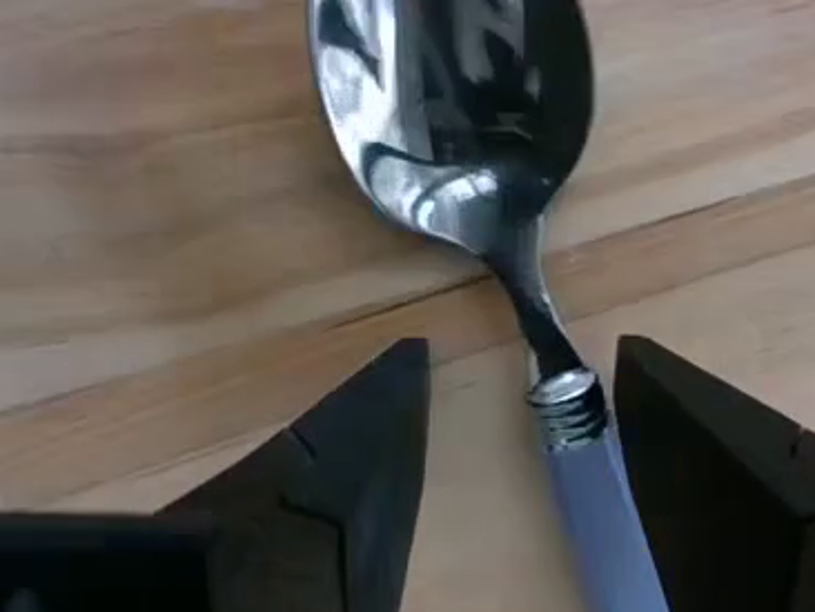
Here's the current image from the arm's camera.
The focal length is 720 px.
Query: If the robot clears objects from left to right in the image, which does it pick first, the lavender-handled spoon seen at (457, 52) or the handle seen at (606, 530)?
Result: The lavender-handled spoon.
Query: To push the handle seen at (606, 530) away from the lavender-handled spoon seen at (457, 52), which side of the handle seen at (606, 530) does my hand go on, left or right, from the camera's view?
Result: Left.
